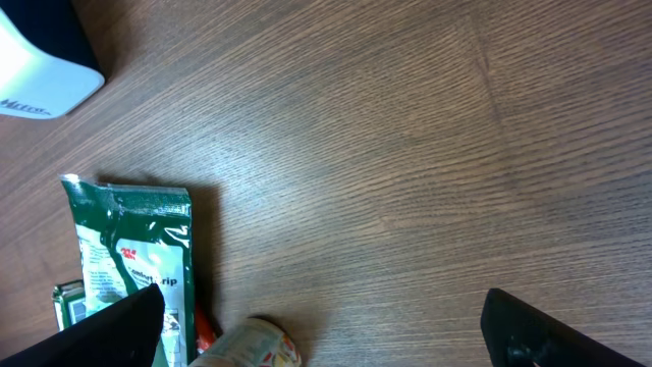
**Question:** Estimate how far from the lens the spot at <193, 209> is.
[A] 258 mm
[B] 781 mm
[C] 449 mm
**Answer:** [A] 258 mm

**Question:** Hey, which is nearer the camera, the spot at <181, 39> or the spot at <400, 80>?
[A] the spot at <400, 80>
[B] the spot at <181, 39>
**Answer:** [A] the spot at <400, 80>

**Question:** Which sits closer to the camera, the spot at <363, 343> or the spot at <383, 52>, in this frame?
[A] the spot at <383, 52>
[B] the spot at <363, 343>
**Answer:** [A] the spot at <383, 52>

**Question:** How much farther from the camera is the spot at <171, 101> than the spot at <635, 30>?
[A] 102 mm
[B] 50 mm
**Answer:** [A] 102 mm

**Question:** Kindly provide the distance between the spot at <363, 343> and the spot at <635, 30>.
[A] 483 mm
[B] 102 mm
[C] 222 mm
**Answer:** [C] 222 mm

